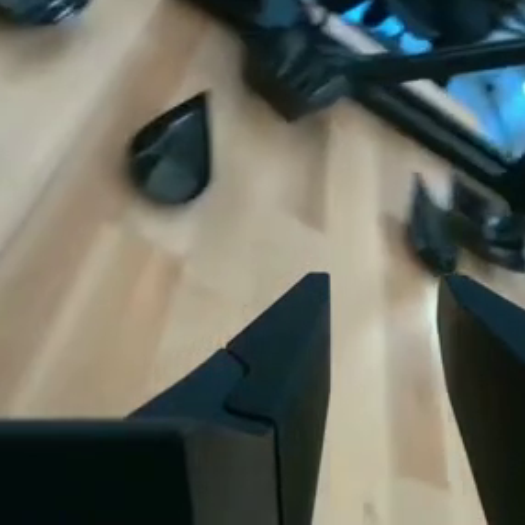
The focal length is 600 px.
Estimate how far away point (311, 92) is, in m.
0.482
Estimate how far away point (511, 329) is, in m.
0.081
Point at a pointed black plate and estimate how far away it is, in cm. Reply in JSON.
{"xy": [169, 151], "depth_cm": 34.4}
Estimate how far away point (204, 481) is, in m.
0.037
